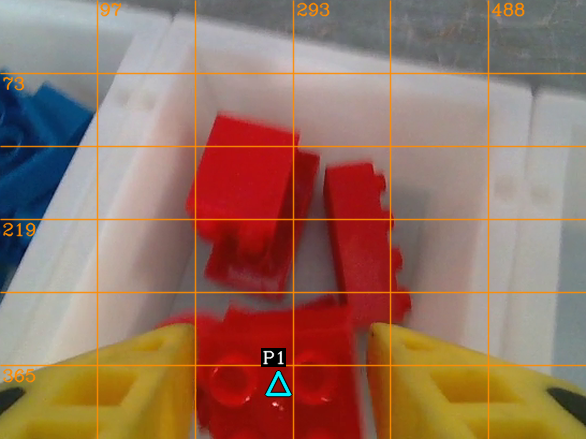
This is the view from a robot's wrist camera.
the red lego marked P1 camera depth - 9.4 centimetres
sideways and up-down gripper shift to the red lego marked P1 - Left 0.1 centimetres; down 0.9 centimetres
